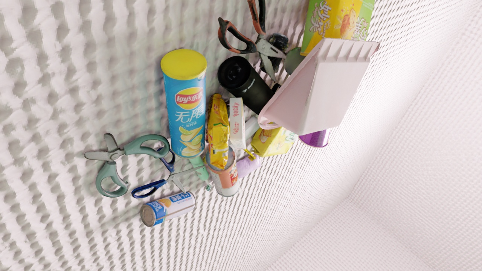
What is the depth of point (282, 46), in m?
0.718
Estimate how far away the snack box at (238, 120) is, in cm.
74.2
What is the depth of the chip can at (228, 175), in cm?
87.1
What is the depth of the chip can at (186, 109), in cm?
61.4
